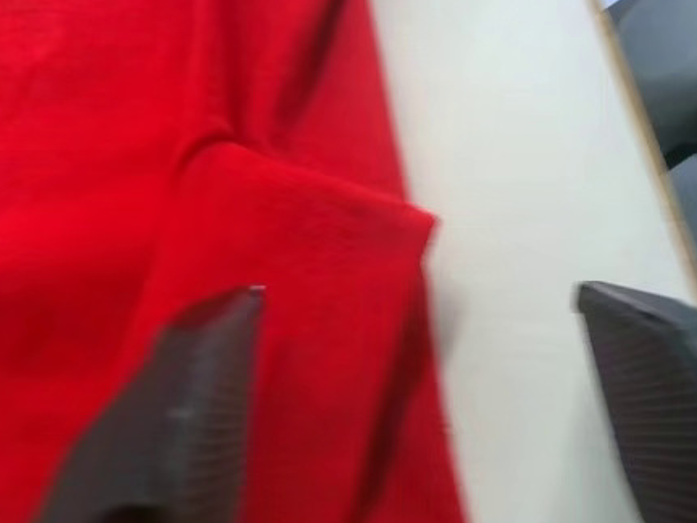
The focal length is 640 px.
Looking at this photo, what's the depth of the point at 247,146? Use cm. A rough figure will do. 13 cm, roughly.
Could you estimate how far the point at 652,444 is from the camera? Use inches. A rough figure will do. Roughly 3 in from the viewpoint.
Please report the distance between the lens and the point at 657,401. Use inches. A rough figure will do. Somewhere near 3 in.
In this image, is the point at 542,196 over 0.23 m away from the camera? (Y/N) N
